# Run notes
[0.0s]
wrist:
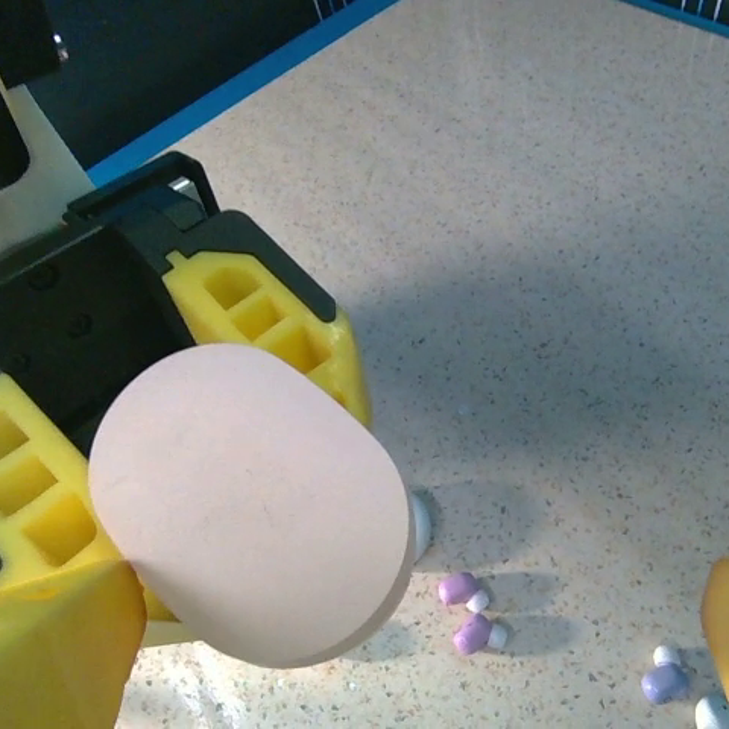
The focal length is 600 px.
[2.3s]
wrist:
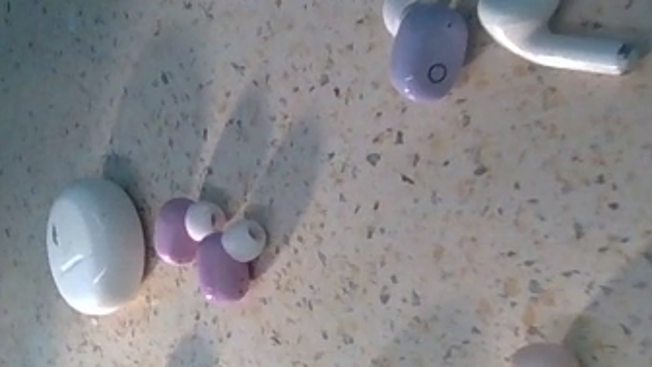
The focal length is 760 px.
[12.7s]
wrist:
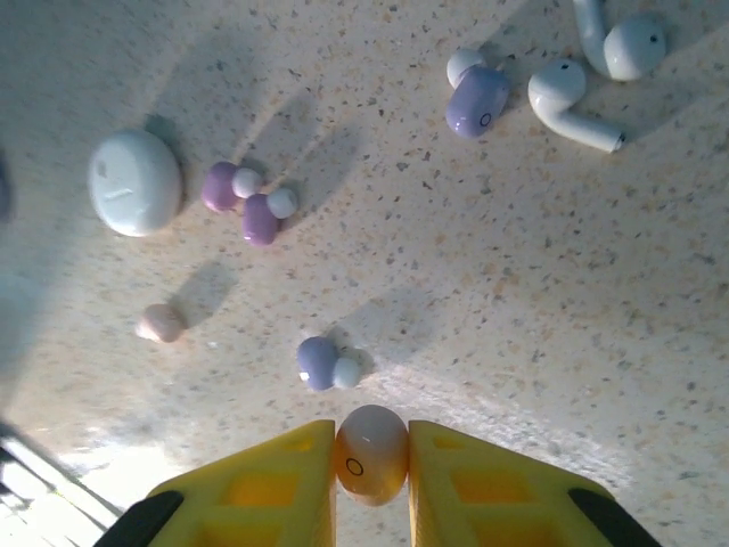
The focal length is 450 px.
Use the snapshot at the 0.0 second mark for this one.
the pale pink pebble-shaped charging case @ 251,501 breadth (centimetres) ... 4.0
